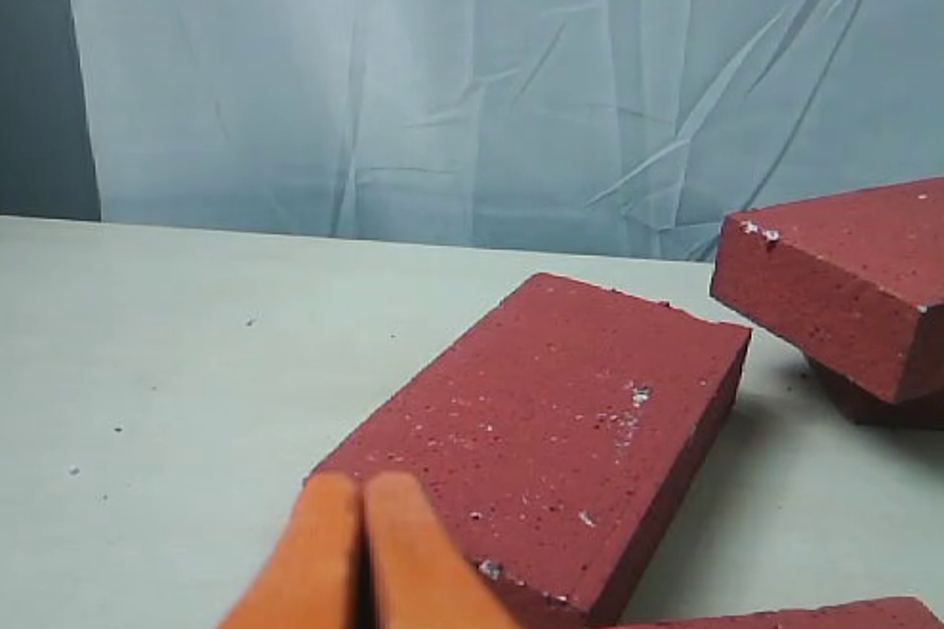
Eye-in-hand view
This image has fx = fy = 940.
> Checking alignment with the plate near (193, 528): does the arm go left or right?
The camera can't see the plate from here.
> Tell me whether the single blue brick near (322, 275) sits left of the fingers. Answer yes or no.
I can't tell, because I don't see any single blue brick.
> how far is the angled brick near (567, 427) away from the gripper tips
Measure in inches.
That's about 11.9 inches.
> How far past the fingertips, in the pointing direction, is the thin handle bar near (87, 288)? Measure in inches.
The camera can't see the thin handle bar from here.
